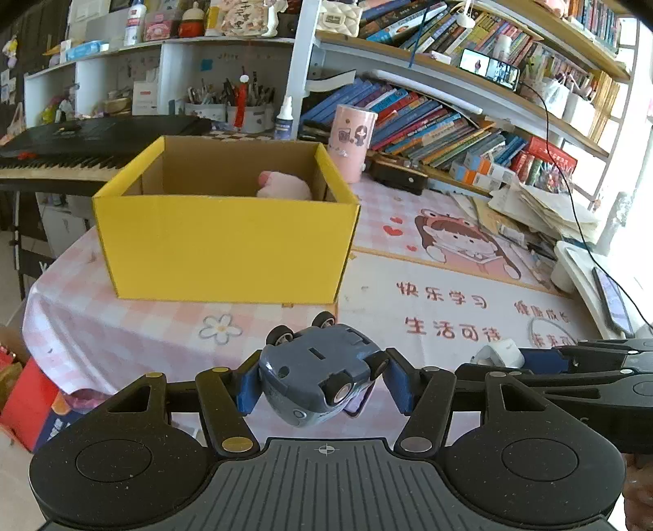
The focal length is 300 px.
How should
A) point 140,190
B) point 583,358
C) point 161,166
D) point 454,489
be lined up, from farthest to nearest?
1. point 161,166
2. point 140,190
3. point 583,358
4. point 454,489

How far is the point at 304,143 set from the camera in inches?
15.79

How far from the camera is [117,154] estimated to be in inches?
21.13

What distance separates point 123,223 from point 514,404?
28.5 centimetres

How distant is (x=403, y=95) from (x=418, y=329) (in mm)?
636

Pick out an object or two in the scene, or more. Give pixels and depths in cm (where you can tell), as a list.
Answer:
- open yellow cardboard box (229, 245): 25.3 cm
- keyboard (61, 151)
- pink plush toy (284, 186): 37.0 cm
- white tray (588, 278): 39.6 cm
- blue-grey toy car (320, 372): 11.6 cm

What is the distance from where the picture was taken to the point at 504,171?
2.289 ft

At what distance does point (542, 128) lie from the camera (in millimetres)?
741

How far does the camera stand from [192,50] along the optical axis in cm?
70.0

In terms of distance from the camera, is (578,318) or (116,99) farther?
(116,99)

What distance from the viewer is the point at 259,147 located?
39.1cm

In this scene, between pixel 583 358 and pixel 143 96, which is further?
pixel 143 96

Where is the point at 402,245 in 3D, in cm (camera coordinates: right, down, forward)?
(11.4, -5.5, 45.9)

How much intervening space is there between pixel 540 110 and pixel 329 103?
555 mm

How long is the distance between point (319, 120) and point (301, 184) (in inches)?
17.52

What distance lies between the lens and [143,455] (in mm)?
50

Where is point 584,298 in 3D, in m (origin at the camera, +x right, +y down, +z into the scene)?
(0.431, 0.029, 0.379)

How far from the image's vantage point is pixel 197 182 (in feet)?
1.32
